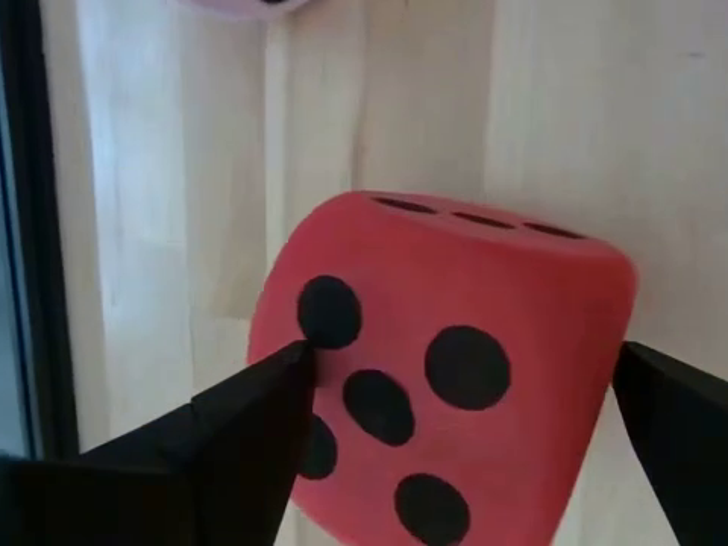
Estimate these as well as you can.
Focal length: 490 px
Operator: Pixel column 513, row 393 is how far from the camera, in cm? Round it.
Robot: 9 cm
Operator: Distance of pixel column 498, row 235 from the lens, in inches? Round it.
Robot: 4 in
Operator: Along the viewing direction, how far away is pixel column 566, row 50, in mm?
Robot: 140 mm
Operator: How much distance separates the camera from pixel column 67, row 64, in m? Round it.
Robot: 0.25 m
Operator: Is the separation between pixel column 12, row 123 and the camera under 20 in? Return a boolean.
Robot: true
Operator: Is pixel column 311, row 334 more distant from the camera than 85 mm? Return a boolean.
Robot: true
